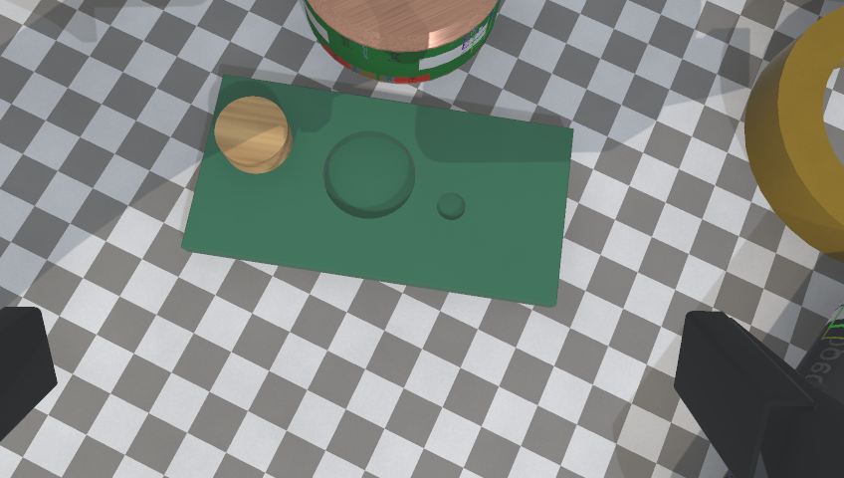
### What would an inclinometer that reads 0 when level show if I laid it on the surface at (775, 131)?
About 89°

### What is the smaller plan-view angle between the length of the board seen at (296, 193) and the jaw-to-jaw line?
About 8°

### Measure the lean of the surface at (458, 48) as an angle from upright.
About 0°

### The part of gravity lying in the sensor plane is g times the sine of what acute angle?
About 13°

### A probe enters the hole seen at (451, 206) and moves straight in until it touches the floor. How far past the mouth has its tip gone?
About 0.003 m

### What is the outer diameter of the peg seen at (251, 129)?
About 0.028 m

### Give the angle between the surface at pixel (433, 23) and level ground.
About 0°

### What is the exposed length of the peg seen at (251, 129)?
About 0.011 m

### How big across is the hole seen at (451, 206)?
About 0.011 m

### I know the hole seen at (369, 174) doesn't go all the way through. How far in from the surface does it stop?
About 0.006 m

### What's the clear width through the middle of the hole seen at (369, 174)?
About 0.037 m

